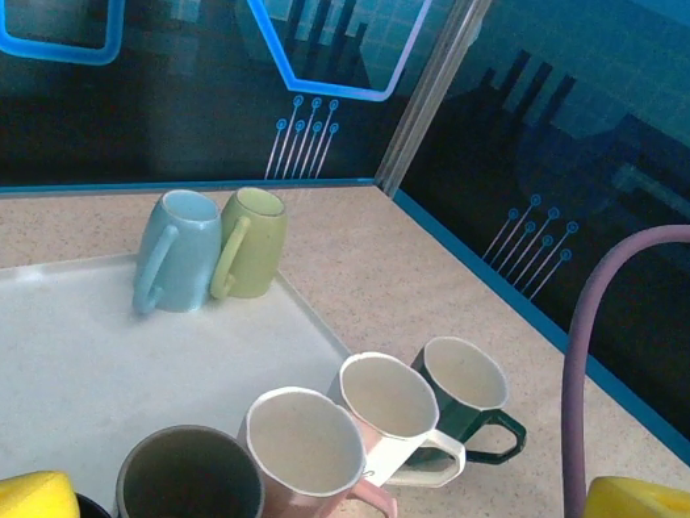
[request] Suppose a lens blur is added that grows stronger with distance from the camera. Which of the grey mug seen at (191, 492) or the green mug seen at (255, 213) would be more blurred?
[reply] the green mug
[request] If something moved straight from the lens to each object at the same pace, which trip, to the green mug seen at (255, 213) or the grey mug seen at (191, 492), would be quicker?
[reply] the grey mug
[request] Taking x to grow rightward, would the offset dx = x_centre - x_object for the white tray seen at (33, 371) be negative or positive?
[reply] positive
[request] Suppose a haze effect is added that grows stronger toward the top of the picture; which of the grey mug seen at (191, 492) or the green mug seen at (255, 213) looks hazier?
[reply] the green mug
